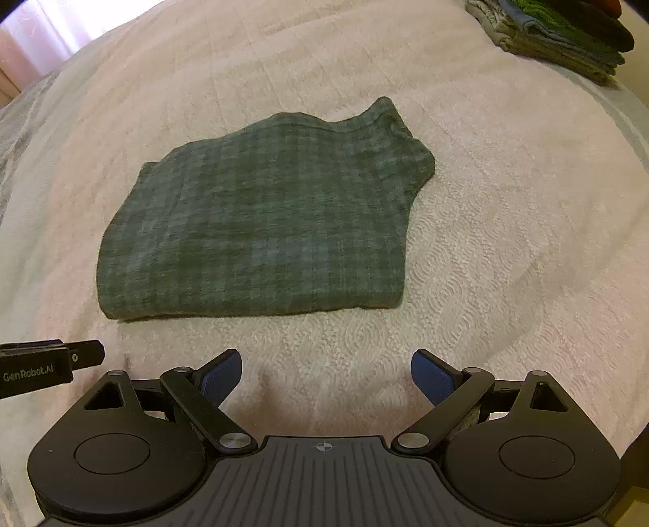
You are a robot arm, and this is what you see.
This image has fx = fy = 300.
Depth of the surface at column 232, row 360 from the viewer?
Roughly 120 millimetres
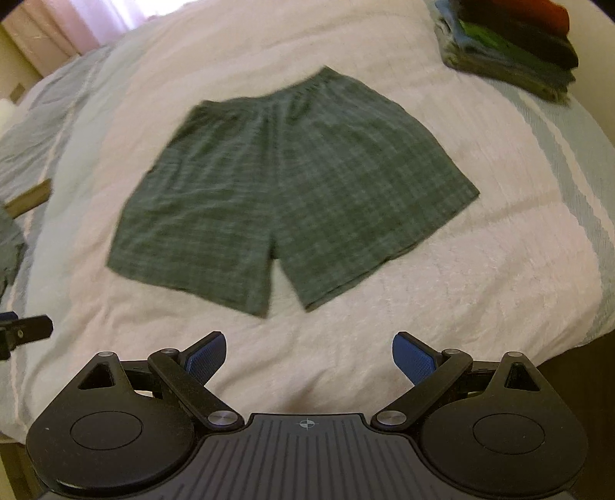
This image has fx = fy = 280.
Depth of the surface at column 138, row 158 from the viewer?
Roughly 457 millimetres
